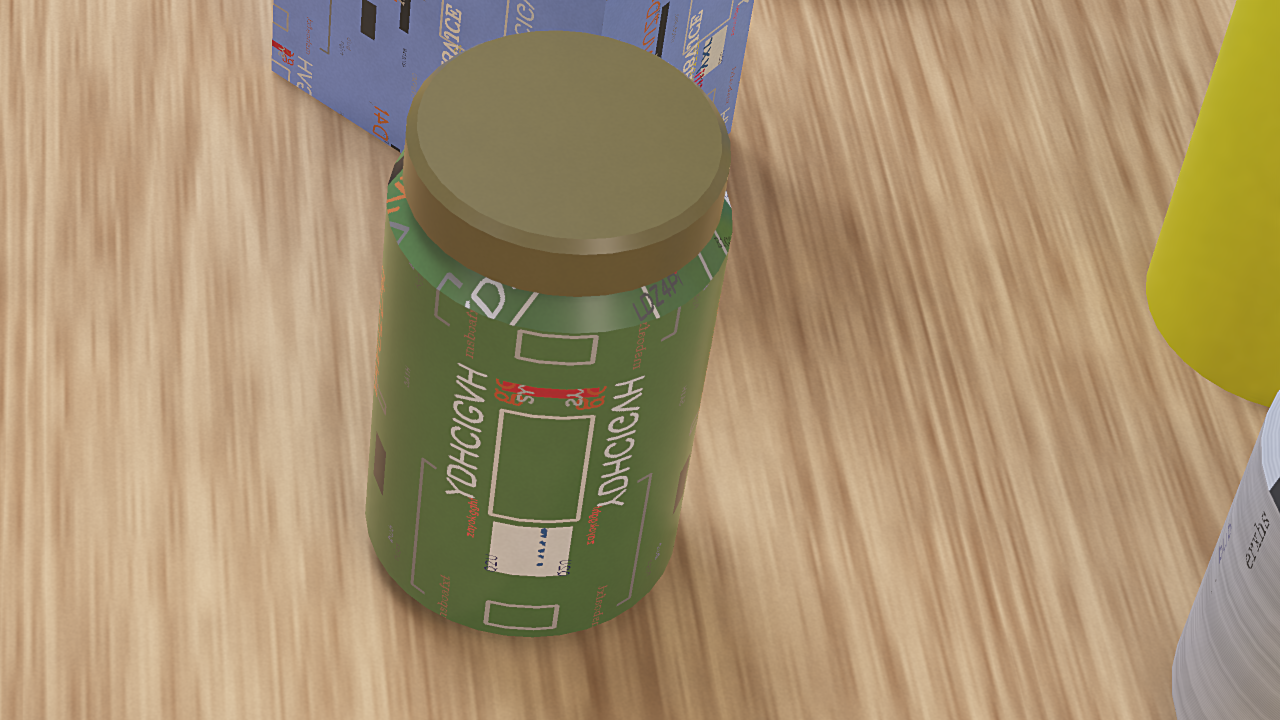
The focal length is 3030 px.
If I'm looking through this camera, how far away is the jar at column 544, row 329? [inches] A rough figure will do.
22
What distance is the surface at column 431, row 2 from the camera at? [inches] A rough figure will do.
27
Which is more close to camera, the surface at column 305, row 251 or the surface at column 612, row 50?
surface at column 612, row 50
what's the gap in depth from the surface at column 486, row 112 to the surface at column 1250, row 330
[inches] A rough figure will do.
5
